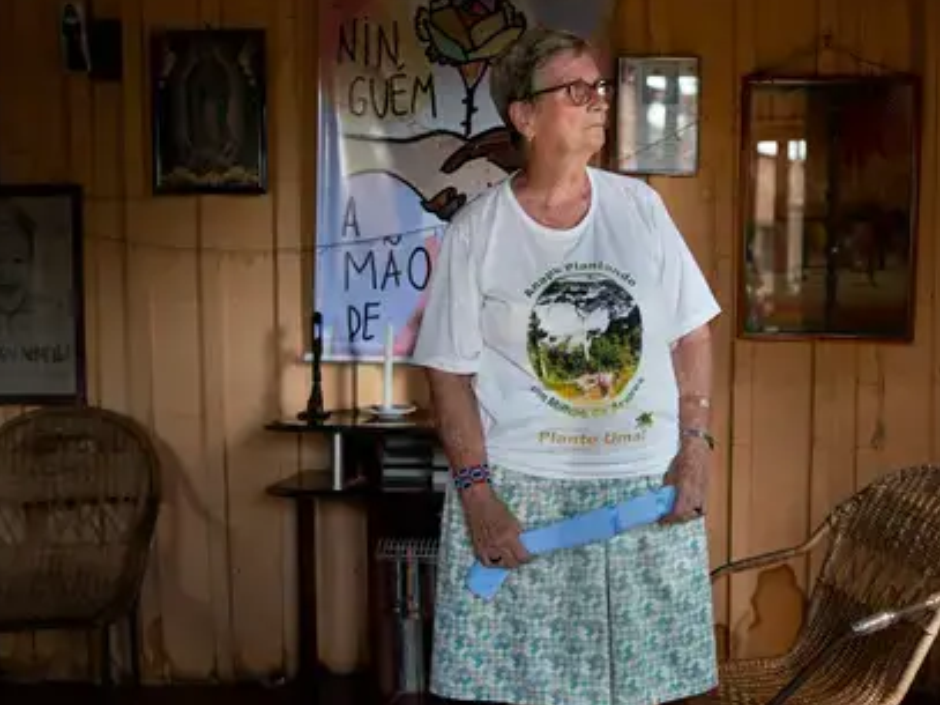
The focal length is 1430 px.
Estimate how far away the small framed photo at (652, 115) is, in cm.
396.7
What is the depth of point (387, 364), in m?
3.77
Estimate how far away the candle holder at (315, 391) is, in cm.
384.4
